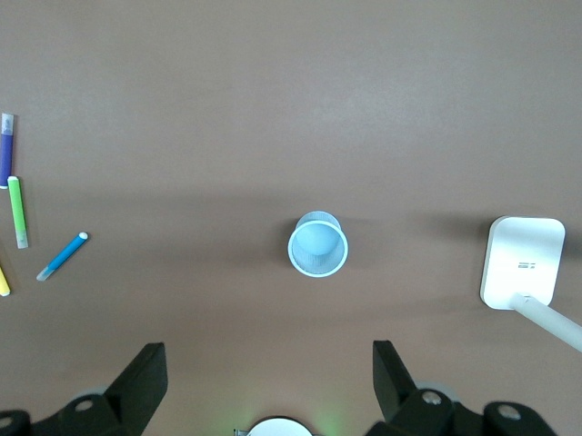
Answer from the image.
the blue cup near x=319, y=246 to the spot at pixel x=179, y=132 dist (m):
0.31
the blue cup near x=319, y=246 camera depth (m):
0.62
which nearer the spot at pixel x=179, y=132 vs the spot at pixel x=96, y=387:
spot at pixel x=179, y=132
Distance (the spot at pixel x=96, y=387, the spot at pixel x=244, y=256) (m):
0.42
